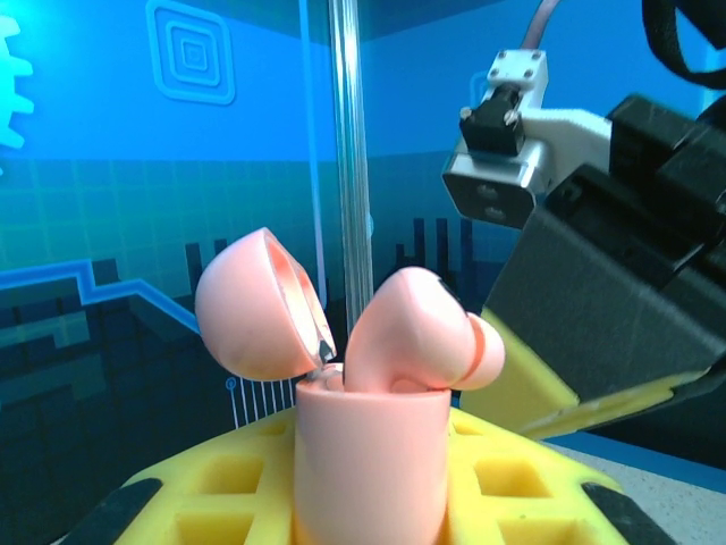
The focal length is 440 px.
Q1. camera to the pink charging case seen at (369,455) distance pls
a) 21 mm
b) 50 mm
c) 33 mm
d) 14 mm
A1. b) 50 mm

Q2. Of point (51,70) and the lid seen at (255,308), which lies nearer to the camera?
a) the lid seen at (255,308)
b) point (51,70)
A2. a) the lid seen at (255,308)

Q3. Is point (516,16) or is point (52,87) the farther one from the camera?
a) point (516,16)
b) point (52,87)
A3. a) point (516,16)

